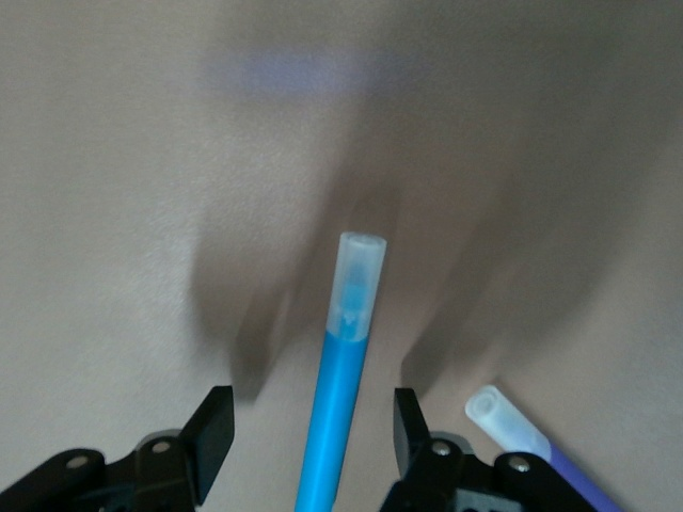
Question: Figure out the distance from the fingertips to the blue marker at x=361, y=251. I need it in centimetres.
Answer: 6.7

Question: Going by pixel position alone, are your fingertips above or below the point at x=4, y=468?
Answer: above

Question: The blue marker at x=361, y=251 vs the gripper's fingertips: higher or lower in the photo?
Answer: higher

